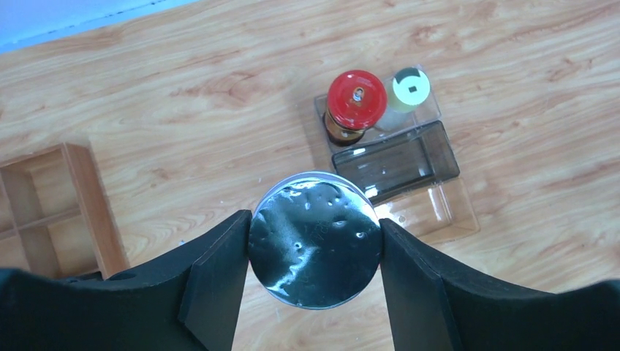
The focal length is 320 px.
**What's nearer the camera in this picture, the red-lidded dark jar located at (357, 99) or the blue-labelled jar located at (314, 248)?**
Going with the blue-labelled jar.

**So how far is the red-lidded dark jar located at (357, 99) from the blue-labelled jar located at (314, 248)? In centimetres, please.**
Around 25.1 centimetres.

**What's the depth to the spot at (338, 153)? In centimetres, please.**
Around 41.8 centimetres.

